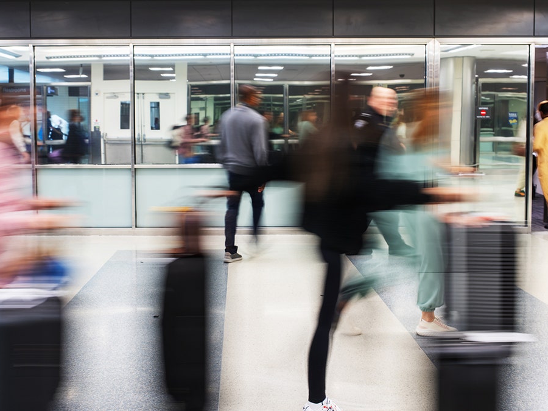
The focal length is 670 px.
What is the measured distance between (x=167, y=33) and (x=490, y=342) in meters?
7.35

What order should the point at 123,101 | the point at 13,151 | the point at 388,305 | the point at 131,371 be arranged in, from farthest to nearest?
the point at 123,101
the point at 388,305
the point at 131,371
the point at 13,151

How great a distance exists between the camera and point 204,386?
2.99m

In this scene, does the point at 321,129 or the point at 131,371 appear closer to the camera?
the point at 321,129

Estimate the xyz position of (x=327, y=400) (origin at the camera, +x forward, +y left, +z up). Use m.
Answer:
(3.34, -0.27, -0.97)

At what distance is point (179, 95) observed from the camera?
9.07 meters

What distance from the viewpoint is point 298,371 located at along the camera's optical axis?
409 centimetres

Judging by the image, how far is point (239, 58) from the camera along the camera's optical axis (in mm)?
9136

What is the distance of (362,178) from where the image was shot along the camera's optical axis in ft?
10.1

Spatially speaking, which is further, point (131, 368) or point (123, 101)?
point (123, 101)

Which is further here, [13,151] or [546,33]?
[546,33]

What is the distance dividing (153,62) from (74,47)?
3.61ft

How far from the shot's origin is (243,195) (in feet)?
29.2

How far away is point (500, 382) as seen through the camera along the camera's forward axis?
8.89 feet

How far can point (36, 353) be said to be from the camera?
8.58 ft

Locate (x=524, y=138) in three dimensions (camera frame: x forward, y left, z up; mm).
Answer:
(9510, -3501, 937)

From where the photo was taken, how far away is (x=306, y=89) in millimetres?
9217

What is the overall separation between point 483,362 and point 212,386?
5.57 ft

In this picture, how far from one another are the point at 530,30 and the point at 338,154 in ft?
23.9

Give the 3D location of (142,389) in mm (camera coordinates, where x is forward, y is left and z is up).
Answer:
(3742, 744, -1039)

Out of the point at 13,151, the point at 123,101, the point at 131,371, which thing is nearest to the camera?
the point at 13,151

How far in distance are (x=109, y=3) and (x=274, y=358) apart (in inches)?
248

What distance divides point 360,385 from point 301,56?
6163 millimetres
